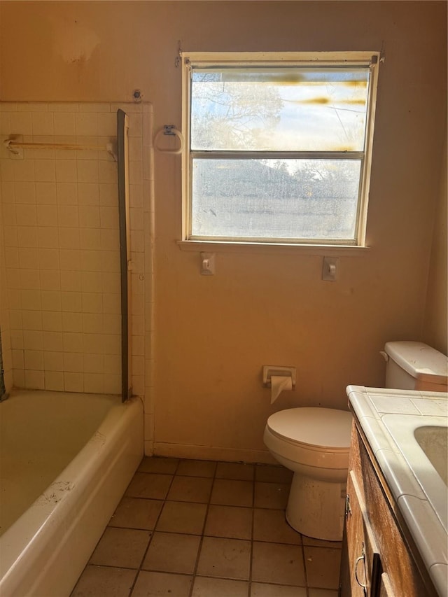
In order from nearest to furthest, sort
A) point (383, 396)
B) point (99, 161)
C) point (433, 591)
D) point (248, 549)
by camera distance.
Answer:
point (433, 591)
point (383, 396)
point (248, 549)
point (99, 161)

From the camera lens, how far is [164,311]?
7.04 feet

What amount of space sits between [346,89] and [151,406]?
190 centimetres

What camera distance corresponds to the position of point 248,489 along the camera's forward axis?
6.67 ft

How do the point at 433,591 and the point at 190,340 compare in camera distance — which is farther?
the point at 190,340

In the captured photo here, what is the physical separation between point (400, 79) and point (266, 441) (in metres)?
1.73

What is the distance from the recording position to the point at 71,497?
4.62ft

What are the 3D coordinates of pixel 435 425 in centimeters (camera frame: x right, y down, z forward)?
(55, 33, 106)

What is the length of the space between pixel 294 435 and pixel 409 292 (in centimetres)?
91

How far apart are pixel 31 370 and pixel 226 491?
1246 millimetres

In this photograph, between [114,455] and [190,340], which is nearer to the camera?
[114,455]

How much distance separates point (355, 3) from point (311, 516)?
7.40ft

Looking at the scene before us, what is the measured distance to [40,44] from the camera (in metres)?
1.96

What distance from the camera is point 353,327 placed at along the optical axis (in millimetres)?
2057

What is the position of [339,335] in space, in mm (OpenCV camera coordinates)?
(587, 189, 2072)

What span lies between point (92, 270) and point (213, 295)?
2.14ft

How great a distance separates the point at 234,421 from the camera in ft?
7.24

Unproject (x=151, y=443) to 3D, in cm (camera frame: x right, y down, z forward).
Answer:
(-41, 81, 227)

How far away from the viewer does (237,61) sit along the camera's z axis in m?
1.96

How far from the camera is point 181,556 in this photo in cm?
162

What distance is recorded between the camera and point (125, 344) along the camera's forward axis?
2.10m

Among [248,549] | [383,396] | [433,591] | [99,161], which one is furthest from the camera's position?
[99,161]

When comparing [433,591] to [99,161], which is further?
[99,161]
